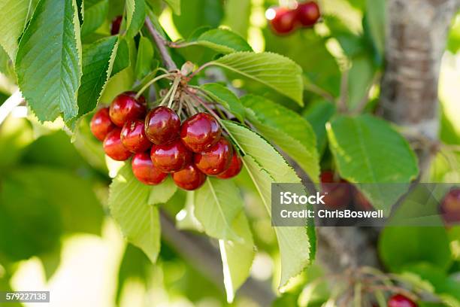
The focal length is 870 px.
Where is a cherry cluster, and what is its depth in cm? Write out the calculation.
Position in the image: (164, 143)
Opposite edges: (92, 119), (240, 167)
Size in pixels = sqrt((240 - 92)^2 + (167 - 119)^2) = 156 px
Actual size ≈ 8.8 cm
Distance from the camera = focal length * actual size / size in pixels = 870 * 8.8 / 156 = 49.1 cm
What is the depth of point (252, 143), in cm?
48.0
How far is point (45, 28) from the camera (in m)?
0.468
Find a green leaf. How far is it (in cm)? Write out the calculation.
Position in the image: (263, 180)
Opposite edges: (240, 125), (301, 271)
Size in pixels = sqrt((301 - 240)^2 + (271 - 125)^2) = 158 px
Actual size ≈ 8.8 cm
Distance from the camera = focal length * actual size / size in pixels = 870 * 8.8 / 158 = 48.5 cm
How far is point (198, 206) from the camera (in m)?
0.544
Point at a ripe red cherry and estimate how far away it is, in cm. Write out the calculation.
Position in the image: (200, 132)
Opposite edges: (183, 143), (216, 121)
Size in pixels = sqrt((216 - 183)^2 + (143 - 121)^2) = 40 px
Actual size ≈ 2.2 cm
Distance from the camera = focal length * actual size / size in pixels = 870 * 2.2 / 40 = 47.9 cm
